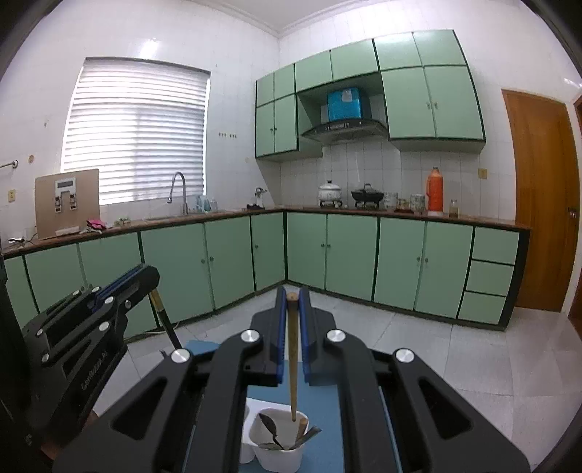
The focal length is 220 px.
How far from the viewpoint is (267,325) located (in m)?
0.09

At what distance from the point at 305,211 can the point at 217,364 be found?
197.3 centimetres

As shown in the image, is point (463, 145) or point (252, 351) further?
point (463, 145)

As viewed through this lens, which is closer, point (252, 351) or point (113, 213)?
point (252, 351)

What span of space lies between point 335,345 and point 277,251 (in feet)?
6.90

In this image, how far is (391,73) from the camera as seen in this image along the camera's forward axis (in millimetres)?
1311

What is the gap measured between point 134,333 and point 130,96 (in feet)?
6.34

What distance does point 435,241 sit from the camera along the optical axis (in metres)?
1.32

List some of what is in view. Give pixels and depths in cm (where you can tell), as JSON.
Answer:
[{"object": "light wooden chopstick", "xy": [293, 364]}, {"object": "dark spoon", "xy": [271, 428], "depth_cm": 22.3}, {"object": "blue mat", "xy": [324, 408], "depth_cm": 35.2}]

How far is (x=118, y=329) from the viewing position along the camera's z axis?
87mm

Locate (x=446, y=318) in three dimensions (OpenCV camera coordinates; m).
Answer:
(1.148, 0.596, 1.308)

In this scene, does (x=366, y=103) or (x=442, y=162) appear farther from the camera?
(x=366, y=103)

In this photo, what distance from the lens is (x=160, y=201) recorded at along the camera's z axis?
1713 millimetres

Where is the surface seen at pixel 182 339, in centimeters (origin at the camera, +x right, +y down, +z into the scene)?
(-75.0, 68.5, 128.6)

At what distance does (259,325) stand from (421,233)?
5.185 ft

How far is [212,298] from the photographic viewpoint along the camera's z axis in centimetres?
161.4

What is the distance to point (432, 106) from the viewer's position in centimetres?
119.2

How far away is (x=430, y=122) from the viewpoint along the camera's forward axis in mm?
1242
